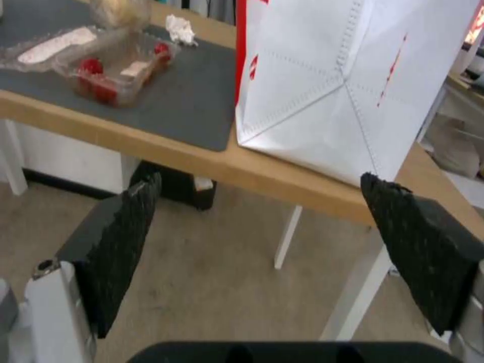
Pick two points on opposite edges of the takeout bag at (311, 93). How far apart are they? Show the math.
Physical size ≈ 21.9 cm
Opposite edges: (239, 93), (437, 93)
Apparent size = 437 − 239 = 198 px
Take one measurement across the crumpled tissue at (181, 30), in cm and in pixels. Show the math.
Physical size ≈ 5.2 cm
Opposite edges: (169, 36), (191, 27)
Apparent size = √((191 − 169)² + (36 − 27)²) = 24 px
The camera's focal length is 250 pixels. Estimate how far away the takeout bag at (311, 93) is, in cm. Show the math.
Depth = focal length × physical size ÷ apparent size = 250 × 21.9 ÷ 198 = 27.7 cm
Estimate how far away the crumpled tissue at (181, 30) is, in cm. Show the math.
Depth = focal length × physical size ÷ apparent size = 250 × 5.2 ÷ 24 = 54.2 cm
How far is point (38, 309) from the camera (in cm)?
6.3
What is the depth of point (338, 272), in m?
1.342
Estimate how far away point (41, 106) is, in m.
0.298
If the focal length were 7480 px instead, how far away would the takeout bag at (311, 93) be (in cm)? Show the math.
Depth = focal length × physical size ÷ apparent size = 7480 × 21.9 ÷ 198 = 827.3 cm
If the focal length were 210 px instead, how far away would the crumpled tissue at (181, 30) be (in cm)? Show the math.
Depth = focal length × physical size ÷ apparent size = 210 × 5.2 ÷ 24 = 45.5 cm
